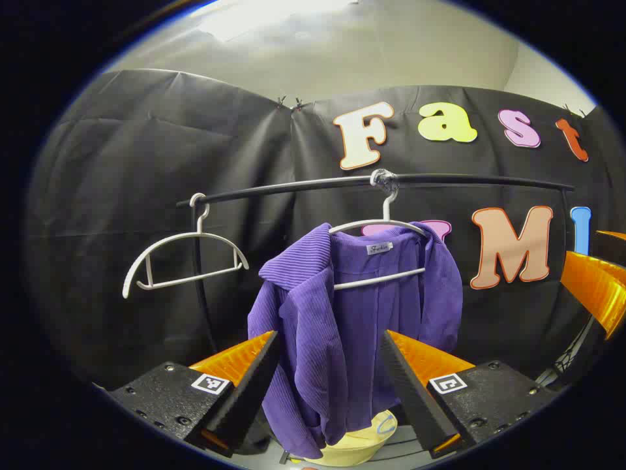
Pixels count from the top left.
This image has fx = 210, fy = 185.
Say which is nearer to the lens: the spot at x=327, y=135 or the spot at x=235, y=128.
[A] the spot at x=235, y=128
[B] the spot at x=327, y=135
[A]
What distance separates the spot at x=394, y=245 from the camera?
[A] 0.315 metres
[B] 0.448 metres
[A]
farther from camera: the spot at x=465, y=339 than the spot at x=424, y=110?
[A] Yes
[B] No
[B]
